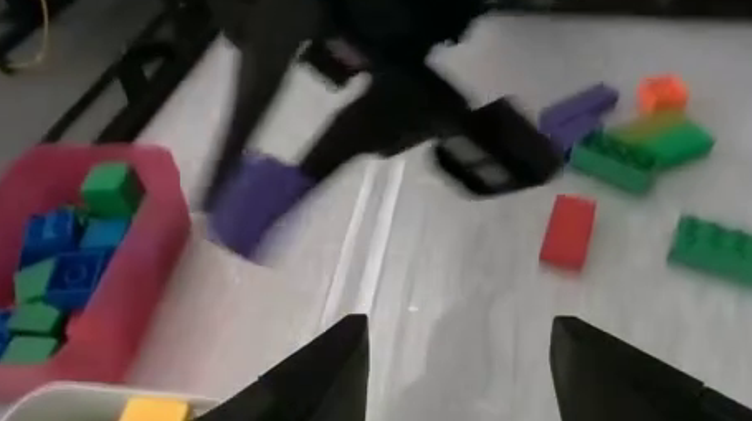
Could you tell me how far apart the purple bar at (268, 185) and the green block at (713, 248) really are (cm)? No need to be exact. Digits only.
31
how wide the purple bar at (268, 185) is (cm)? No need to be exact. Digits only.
2
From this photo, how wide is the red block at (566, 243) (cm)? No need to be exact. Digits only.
3
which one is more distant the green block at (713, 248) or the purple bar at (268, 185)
green block
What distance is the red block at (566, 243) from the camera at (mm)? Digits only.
381
